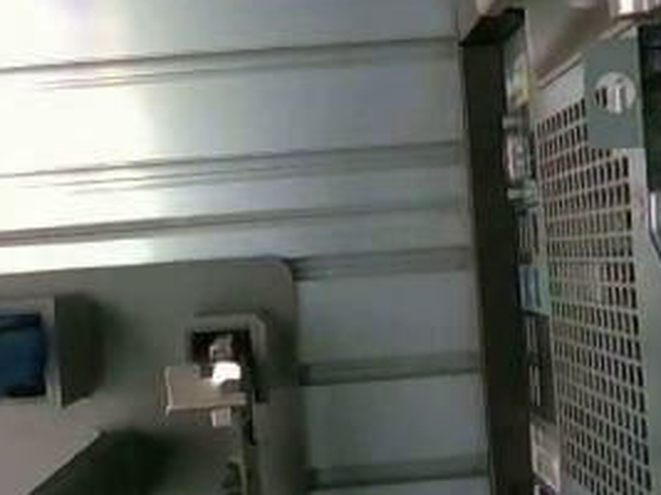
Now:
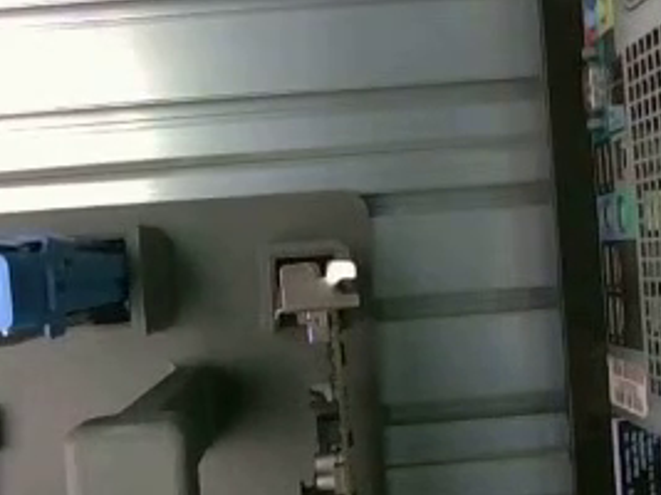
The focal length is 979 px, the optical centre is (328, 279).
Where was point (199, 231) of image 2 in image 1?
[124, 299]
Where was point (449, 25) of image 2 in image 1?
[373, 91]
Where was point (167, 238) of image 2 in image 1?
[93, 305]
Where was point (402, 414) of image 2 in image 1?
[328, 478]
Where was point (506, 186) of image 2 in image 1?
[433, 250]
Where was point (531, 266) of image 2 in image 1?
[457, 329]
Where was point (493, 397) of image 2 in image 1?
[418, 461]
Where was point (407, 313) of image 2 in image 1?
[333, 377]
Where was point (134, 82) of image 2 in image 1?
[60, 148]
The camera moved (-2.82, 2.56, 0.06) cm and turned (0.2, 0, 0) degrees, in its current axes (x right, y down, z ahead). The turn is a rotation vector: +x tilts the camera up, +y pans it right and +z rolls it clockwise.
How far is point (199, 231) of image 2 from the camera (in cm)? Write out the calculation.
Match in image 1: (124, 299)
Lens distortion: small
Without the rotation = (124, 299) rotated by (-0.2, 0, 0) degrees = (124, 302)
Parallax in x = 124 − 199 = -75 px
Pixels from centre = 124 − 328 = -204 px
Depth = (focal length × move right − pixels from centre × move ahead) / parallax = (979 × (-2.82) − (-204) × 0.06) / (-75) = (-2760.78 − (-12.24)) / (-75) = -2748.54 / (-75) = 36.6 cm
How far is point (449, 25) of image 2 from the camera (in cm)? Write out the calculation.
Match in image 1: (373, 91)
Lens distortion: small
Without the rotation = (373, 91) rotated by (-0.2, 0, 0) degrees = (373, 95)
Parallax in x = 373 − 449 = -76 px
Pixels from centre = 373 − 328 = 45 px
Depth = (focal length × move right − pixels from centre × move ahead) / parallax = (979 × (-2.82) − 45 × 0.06) / (-76) = (-2760.78 − 2.7) / (-76) = -2763.48 / (-76) = 36.4 cm
